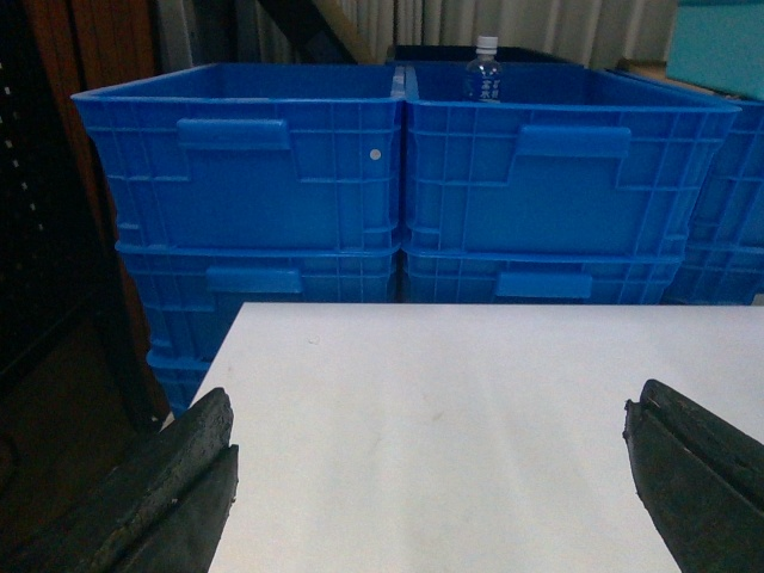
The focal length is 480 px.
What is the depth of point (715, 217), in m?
0.543
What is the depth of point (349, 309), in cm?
52.7
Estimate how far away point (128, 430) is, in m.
1.136
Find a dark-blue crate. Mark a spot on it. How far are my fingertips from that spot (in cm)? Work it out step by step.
Where the fingertips would meet: pixel (435, 407), depth ≈ 10.0 cm
Dark-blue crate: pixel (438, 275), depth ≈ 54.5 cm
Forward = object depth - fingertip depth = 54.5 - 10.0 = 44.5 cm
Right of the fingertips ≈ 4.2 cm
Down from the fingertips ≈ -4.8 cm
Total distance = √(forward² + right² + down²) = √(44.5² + 4.2² + (-4.8)²) = 45.0 cm
